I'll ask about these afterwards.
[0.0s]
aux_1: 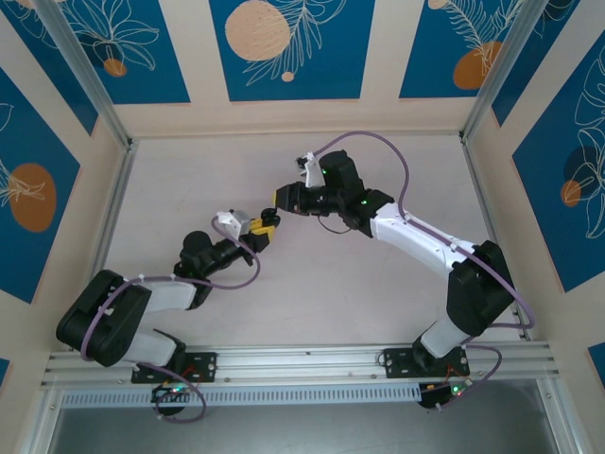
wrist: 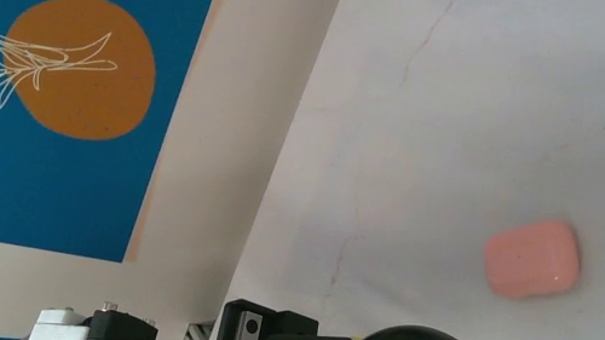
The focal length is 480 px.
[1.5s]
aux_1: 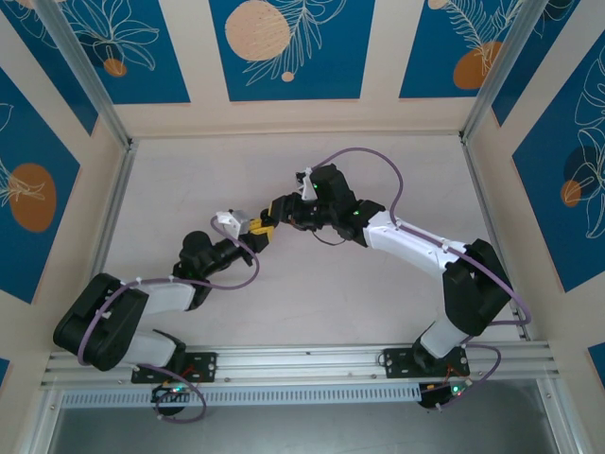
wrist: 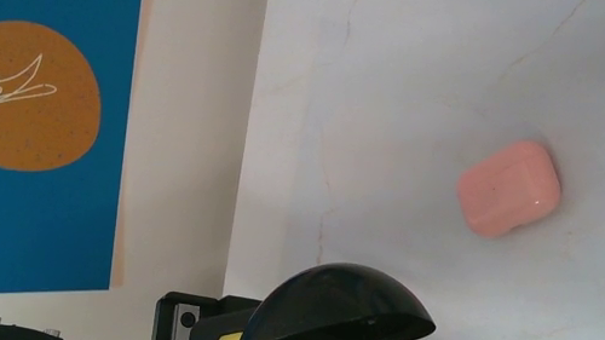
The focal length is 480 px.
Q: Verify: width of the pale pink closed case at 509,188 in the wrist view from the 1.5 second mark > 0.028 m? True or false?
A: true
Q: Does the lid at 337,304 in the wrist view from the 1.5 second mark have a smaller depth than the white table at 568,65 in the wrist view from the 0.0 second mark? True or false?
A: true
